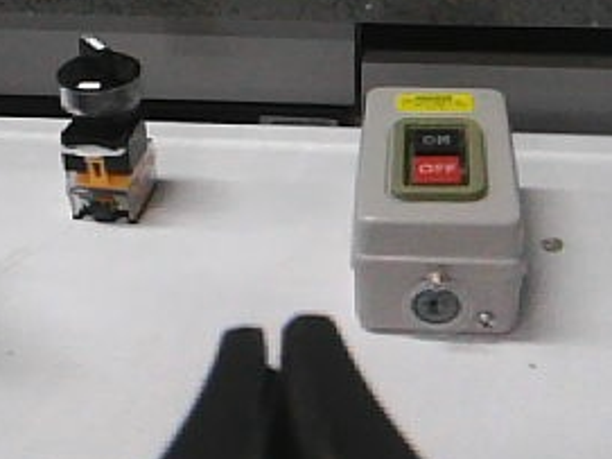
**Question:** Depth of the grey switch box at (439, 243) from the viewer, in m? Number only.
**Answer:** 0.376

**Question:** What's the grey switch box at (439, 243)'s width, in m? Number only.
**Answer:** 0.055

